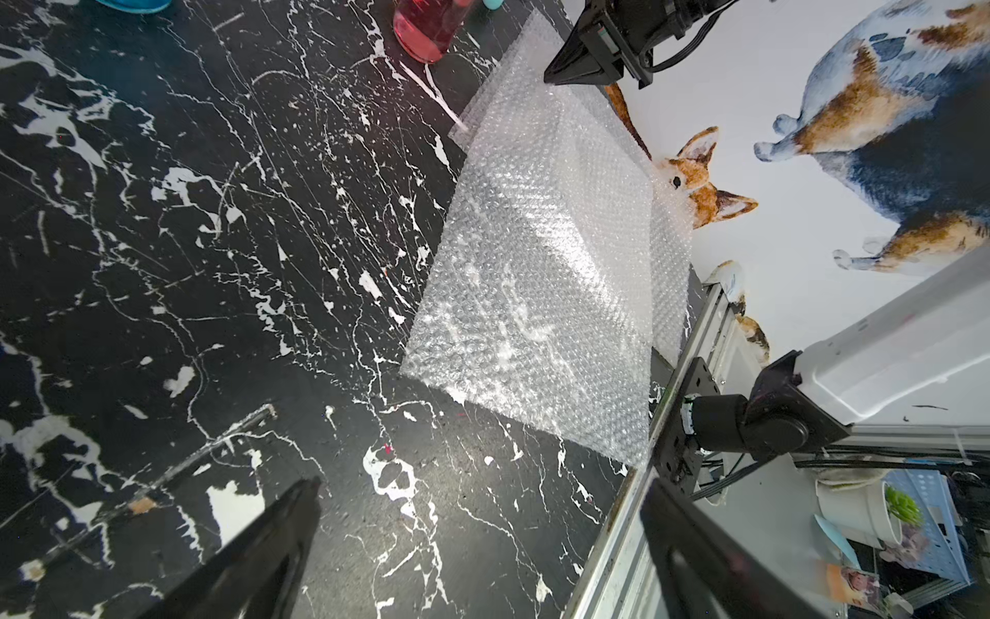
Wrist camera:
Ignoring sideways offset, the bubble wrap sheet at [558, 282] is ahead of the fingertips along the approach axis by 27.7 cm.
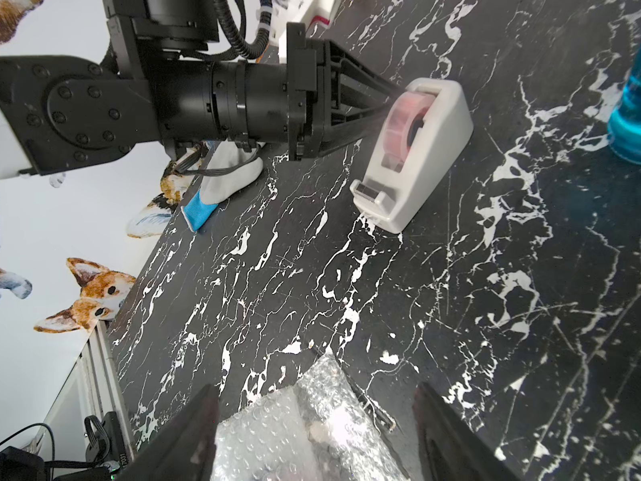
Ignoring sideways offset, the tape roll is ahead of the fingertips along the approach axis by 16.4 cm.
